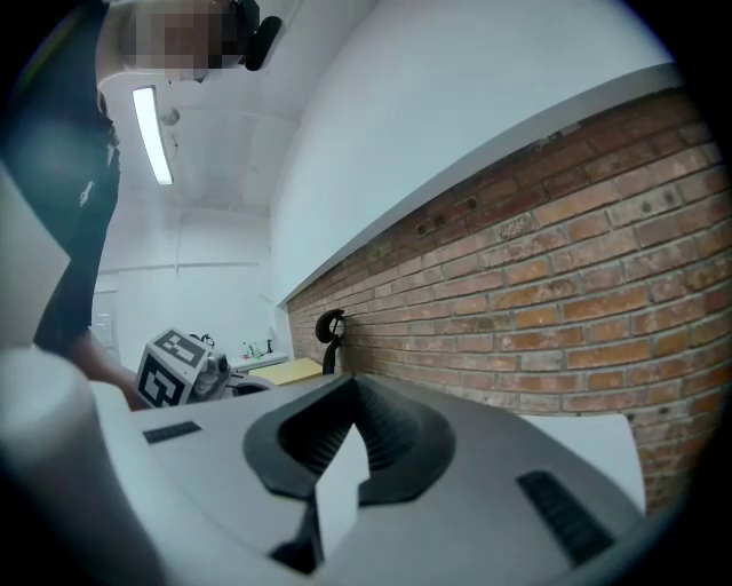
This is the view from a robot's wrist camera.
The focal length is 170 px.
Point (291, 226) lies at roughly 140.9 cm from the camera.
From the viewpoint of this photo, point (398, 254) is 67.0 cm away.
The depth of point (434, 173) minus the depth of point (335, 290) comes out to -72.0 cm.
